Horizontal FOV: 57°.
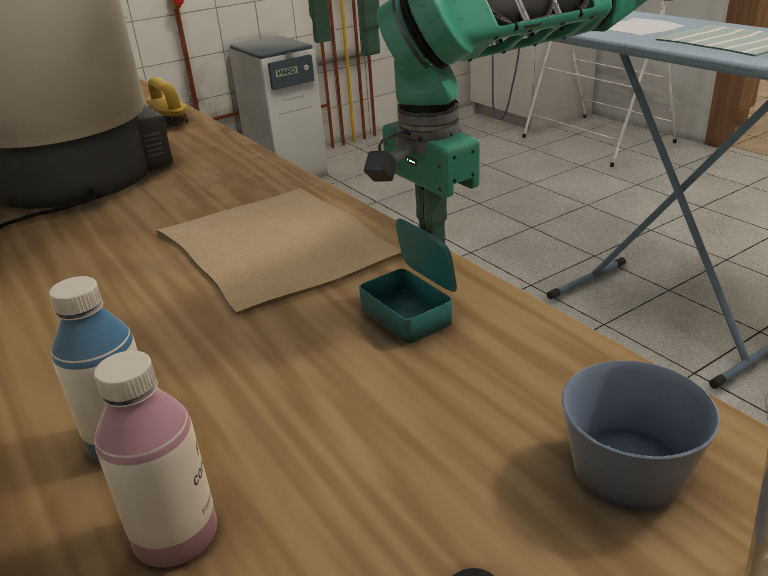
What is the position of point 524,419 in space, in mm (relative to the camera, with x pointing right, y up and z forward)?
(132, -124, 666)

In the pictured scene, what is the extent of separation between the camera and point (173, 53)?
129.52 inches

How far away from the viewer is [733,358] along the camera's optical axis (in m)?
2.095

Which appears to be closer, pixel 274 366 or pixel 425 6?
pixel 425 6

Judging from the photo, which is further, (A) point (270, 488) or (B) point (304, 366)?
(B) point (304, 366)

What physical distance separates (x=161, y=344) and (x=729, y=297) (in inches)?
83.08

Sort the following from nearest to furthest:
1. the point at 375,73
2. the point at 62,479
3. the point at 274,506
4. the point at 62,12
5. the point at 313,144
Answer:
the point at 274,506
the point at 62,479
the point at 62,12
the point at 313,144
the point at 375,73

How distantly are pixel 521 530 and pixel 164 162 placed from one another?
1.013 m

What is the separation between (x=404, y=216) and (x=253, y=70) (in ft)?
3.204

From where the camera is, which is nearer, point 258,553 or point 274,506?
point 258,553

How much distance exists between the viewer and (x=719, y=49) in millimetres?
1725

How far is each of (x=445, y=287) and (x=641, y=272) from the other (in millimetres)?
1955

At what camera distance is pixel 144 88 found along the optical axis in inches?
72.65

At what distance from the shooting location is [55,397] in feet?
2.432

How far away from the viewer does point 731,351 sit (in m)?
2.125

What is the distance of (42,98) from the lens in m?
1.090

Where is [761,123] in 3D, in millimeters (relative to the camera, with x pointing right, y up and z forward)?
(2034, 887, 3811)

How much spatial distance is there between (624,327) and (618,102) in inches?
83.67

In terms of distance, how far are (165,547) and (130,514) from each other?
0.130ft

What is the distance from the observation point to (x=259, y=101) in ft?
10.805

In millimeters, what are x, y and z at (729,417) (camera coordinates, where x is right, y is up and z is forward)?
(318, -119, 650)

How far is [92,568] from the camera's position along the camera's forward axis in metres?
0.552

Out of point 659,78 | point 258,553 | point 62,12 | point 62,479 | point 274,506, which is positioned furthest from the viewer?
point 659,78
